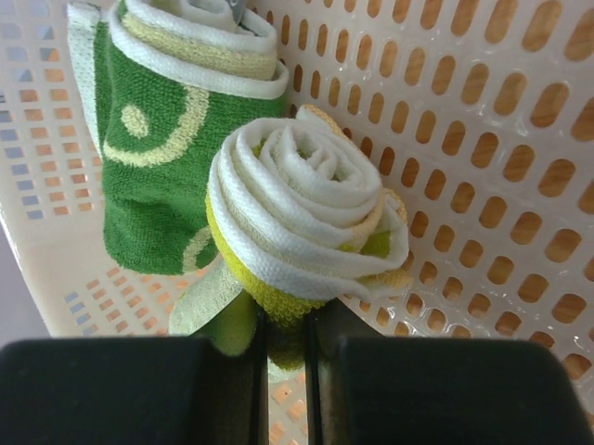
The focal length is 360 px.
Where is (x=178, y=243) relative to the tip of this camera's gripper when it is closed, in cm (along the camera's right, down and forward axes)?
(-5.6, -0.9, 3.0)

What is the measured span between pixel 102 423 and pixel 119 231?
0.534ft

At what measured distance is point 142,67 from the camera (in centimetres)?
12.0

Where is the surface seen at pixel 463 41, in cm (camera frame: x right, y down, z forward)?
(4.7, -4.9, 9.7)

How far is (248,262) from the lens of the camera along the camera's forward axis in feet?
0.294

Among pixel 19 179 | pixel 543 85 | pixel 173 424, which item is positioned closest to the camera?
pixel 173 424

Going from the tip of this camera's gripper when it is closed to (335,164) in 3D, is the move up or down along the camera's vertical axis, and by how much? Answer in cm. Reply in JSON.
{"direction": "up", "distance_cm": 3.7}

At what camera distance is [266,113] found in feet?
0.445

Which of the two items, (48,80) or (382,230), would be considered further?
(48,80)

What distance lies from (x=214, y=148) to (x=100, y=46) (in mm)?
91

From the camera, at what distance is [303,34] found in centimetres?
13.5

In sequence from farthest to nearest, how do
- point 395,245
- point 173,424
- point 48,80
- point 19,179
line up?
point 19,179 > point 48,80 > point 395,245 > point 173,424

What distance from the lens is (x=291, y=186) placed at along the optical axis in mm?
94

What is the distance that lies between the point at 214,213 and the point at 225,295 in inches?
1.29

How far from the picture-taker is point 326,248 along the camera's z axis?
0.090 meters

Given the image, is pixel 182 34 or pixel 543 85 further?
pixel 182 34

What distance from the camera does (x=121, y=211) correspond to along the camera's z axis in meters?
0.166

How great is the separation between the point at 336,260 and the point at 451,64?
66mm

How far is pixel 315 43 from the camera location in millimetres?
133

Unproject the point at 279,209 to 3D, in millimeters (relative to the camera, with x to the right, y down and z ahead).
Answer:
(-3, -3, 90)

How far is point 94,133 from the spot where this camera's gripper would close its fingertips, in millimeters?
141

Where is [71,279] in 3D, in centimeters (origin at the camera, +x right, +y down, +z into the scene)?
(-14.4, 3.8, 23.1)

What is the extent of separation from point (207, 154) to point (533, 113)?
106 millimetres

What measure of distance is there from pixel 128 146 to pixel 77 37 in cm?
8.0

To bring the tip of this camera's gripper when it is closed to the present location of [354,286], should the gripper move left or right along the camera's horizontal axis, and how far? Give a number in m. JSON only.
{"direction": "right", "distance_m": 0.018}

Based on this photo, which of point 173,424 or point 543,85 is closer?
point 173,424

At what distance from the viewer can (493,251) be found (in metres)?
0.110
